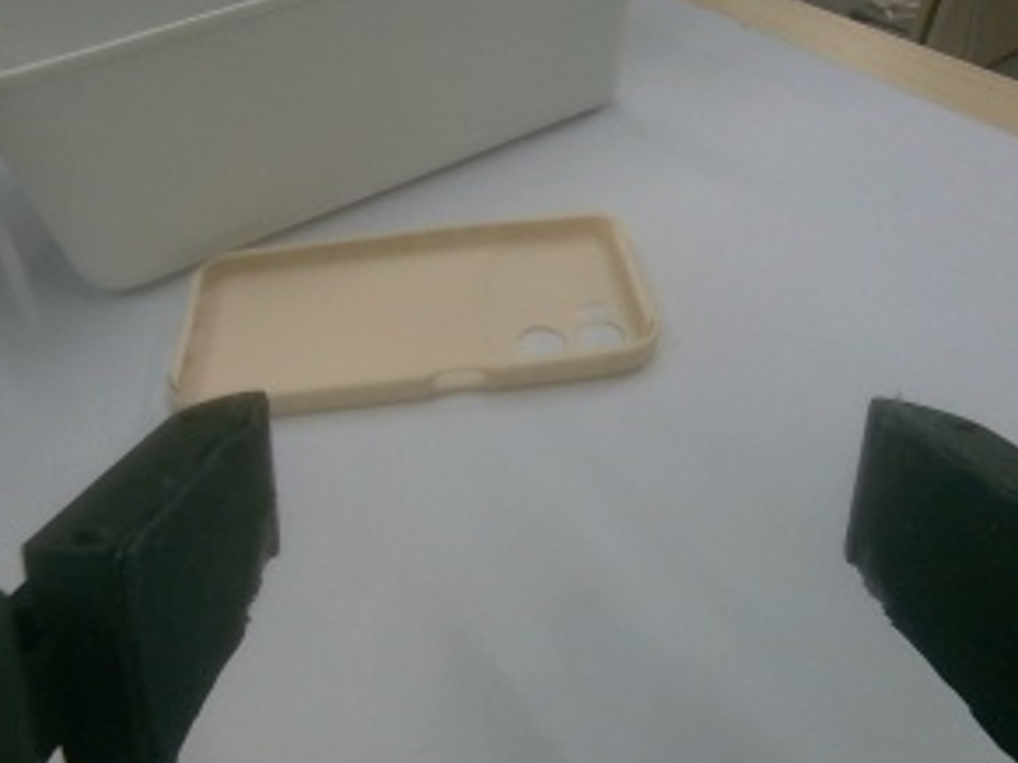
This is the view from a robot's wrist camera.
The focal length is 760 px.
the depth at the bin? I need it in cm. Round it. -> 28
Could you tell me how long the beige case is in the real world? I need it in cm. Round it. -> 17
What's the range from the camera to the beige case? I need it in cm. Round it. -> 28
